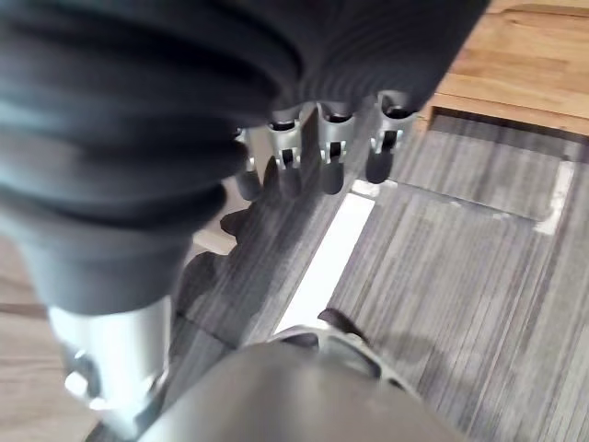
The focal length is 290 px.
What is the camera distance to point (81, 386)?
0.112 meters

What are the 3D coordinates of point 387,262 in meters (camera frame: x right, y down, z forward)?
(0.215, 0.056, 0.583)

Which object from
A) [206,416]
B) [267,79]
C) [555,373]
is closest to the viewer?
[267,79]

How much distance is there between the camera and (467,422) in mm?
465

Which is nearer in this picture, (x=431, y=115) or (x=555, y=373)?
(x=555, y=373)

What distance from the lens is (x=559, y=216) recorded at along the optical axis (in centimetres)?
51.3

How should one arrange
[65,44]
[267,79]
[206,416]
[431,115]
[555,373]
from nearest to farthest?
[65,44] → [267,79] → [206,416] → [555,373] → [431,115]

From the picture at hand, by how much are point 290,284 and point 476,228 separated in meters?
0.373

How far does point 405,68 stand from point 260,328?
583mm

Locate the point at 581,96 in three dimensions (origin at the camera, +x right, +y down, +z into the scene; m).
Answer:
(0.444, -0.205, 0.420)

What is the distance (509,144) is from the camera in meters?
0.580

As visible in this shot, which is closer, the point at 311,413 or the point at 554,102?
the point at 311,413

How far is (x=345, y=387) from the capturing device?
15.3 centimetres

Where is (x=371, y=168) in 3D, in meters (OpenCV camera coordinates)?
(0.052, -0.038, 0.166)

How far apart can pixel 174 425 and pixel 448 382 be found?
523 mm

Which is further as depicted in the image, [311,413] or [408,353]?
[408,353]

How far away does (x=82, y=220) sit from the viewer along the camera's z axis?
6.1 cm

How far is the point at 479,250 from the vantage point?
536mm

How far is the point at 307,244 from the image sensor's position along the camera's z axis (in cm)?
63.3

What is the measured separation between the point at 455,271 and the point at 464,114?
34.8 centimetres

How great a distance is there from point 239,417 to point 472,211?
60.0cm

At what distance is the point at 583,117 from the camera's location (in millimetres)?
446

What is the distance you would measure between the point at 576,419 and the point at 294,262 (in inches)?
20.11
